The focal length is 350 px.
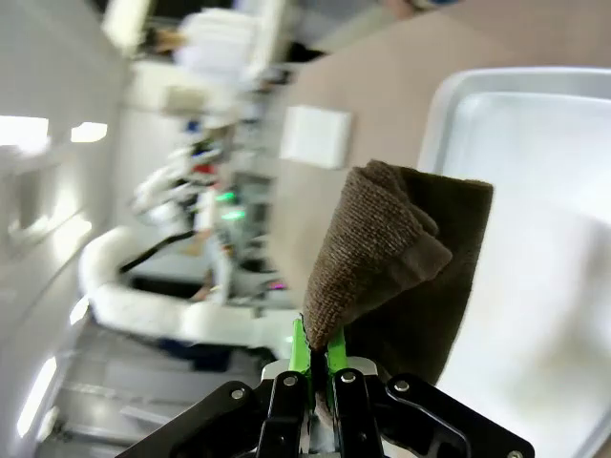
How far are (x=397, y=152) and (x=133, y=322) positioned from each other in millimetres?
786

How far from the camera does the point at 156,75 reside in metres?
5.380

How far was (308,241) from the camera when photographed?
768 mm

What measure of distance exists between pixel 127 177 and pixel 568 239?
6247 millimetres

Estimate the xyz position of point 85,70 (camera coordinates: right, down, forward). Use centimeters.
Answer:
(-259.0, -196.2, 318.4)

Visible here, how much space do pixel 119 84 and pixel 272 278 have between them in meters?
4.515

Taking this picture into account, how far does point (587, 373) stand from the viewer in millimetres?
185

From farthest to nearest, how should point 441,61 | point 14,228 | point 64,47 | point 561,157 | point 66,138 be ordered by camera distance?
point 66,138 > point 64,47 > point 14,228 > point 441,61 > point 561,157

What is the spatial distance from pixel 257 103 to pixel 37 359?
470.7 cm

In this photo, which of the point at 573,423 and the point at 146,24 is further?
the point at 146,24

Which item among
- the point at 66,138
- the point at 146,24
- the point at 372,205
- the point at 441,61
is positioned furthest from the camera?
the point at 146,24

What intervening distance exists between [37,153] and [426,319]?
3501 mm

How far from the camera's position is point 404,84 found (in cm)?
46.7

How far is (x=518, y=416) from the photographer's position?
0.779ft

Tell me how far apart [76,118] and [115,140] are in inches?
81.39

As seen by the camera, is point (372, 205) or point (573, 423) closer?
point (372, 205)

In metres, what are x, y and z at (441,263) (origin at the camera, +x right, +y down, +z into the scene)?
(0.050, 0.010, 0.120)

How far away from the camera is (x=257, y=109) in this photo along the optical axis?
17.294 feet

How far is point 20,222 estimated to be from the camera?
226.7 centimetres

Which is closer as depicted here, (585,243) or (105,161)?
(585,243)

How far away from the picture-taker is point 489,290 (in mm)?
303

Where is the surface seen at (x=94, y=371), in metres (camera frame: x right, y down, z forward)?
(-2.528, 1.612, 3.409)

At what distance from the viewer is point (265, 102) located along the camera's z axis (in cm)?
483.1
